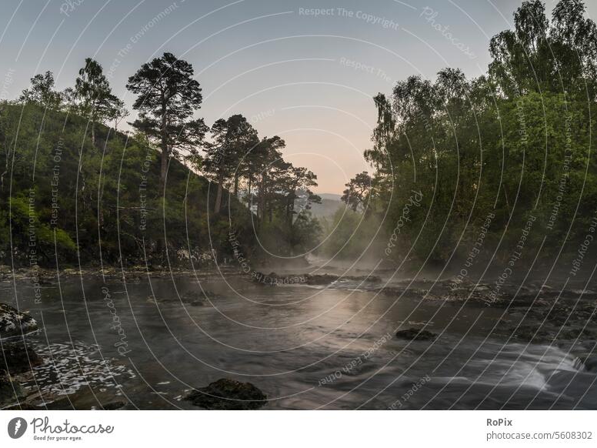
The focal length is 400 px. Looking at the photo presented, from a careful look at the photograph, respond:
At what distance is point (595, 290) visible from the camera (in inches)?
1143

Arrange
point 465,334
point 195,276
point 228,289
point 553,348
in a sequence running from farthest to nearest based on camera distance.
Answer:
point 195,276 > point 228,289 > point 465,334 > point 553,348

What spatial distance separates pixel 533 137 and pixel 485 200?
7939 mm

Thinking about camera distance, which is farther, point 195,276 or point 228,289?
point 195,276

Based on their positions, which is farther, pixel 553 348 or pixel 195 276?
pixel 195 276

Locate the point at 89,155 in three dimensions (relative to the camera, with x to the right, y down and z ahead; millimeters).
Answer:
(-28601, -9425, 54240)

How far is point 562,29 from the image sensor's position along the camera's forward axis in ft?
147

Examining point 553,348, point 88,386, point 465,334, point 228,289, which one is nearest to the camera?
point 88,386

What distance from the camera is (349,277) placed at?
170 ft

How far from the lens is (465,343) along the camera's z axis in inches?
666

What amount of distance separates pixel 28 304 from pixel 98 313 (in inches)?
199

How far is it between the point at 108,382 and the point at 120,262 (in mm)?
41075

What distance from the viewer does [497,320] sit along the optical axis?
21.4 meters

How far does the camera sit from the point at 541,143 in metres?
39.8

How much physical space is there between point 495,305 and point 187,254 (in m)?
42.5

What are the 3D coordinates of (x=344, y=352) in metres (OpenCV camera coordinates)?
(1.83, 5.14, 15.74)

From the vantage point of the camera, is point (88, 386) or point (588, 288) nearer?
point (88, 386)

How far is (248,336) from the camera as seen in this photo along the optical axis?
735 inches

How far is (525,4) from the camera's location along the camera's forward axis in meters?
48.0

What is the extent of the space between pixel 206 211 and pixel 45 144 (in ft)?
87.5

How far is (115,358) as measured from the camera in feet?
44.6

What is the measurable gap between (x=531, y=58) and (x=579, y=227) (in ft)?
68.9

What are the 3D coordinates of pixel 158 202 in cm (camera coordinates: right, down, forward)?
(-1946, -305, 5517)
